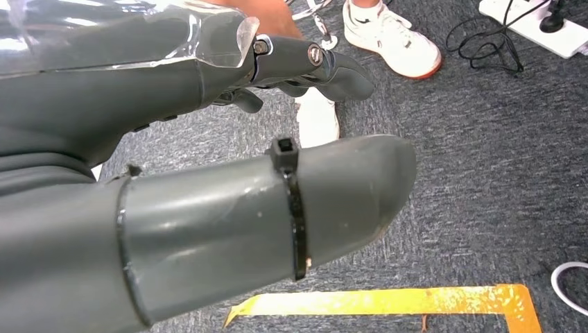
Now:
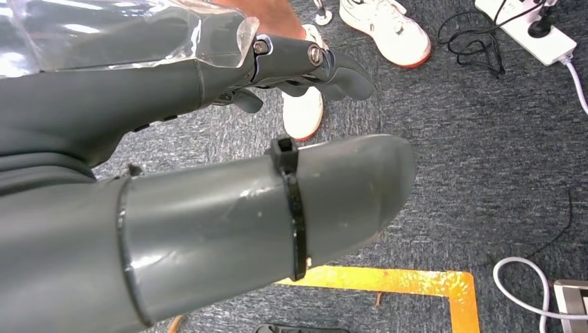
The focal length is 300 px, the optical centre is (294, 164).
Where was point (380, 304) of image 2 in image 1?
[427, 329]
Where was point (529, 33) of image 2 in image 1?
[541, 29]
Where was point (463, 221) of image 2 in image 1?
[505, 228]
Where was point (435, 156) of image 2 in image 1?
[463, 163]
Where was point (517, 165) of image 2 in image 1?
[555, 162]
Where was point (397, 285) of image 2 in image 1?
[443, 305]
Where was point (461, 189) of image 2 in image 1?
[497, 193]
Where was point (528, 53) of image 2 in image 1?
[544, 48]
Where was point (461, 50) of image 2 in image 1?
[473, 55]
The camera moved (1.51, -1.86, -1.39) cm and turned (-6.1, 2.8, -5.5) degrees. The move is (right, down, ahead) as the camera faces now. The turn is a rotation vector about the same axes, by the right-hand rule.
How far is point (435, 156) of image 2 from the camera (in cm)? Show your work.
Same point in image 1: (463, 163)
Lens distortion: small
Without the rotation = (463, 163) rotated by (6.1, -2.8, 5.5) degrees = (446, 147)
Disparity in x = 446 - 435 = 11 px
Pixels from centre = 446 - 294 = 152 px
Depth = (focal length * move right - pixels from centre * move ahead) / disparity = (300 * 1.51 - 152 * (-1.39)) / 11 = (453 - (-211.28)) / 11 = 664.28 / 11 = 60.4 cm
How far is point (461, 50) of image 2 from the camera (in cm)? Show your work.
Same point in image 1: (473, 55)
Lens distortion: small
Without the rotation = (473, 55) rotated by (6.1, -2.8, 5.5) degrees = (472, 39)
Disparity in x = 472 - 461 = 11 px
Pixels from centre = 472 - 294 = 178 px
Depth = (focal length * move right - pixels from centre * move ahead) / disparity = (300 * 1.51 - 178 * (-1.39)) / 11 = (453 - (-247.42)) / 11 = 700.42 / 11 = 63.7 cm
